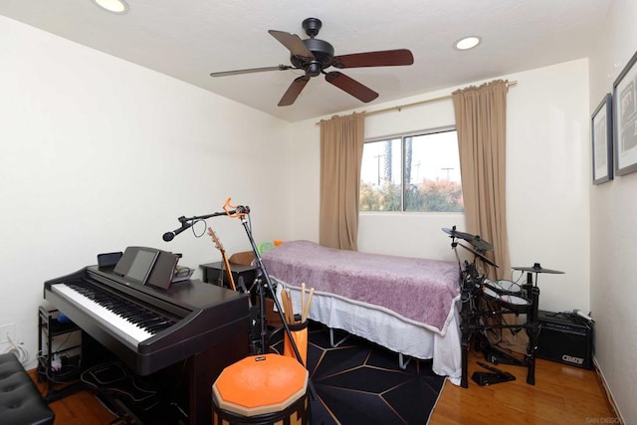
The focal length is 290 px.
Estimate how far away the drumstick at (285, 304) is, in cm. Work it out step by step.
Edge pixels: (284, 289), (289, 323)
True size across the view ≈ 24.0 cm
Apparent size = √((289 − 284)² + (323 − 289)²) = 34 px
Depth = focal length × true size / apparent size = 290 × 24.0 / 34 = 204.7 cm
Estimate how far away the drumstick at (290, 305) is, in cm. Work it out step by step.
Edge pixels: (289, 291), (291, 323)
True size across the view ≈ 22.5 cm
Apparent size = √((291 − 289)² + (323 − 291)²) = 32 px
Depth = focal length × true size / apparent size = 290 × 22.5 / 32 = 203.9 cm
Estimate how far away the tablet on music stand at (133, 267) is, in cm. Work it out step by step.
Edge pixels: (143, 246), (128, 279)
True size across the view ≈ 23.2 cm
Apparent size = √((143 − 128)² + (279 − 246)²) = 36 px
Depth = focal length × true size / apparent size = 290 × 23.2 / 36 = 186.9 cm
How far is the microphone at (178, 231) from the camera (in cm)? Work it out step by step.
Edge pixels: (162, 239), (193, 224)
True size across the view ≈ 18.1 cm
Apparent size = √((193 − 162)² + (239 − 224)²) = 34 px
Depth = focal length × true size / apparent size = 290 × 18.1 / 34 = 154.4 cm
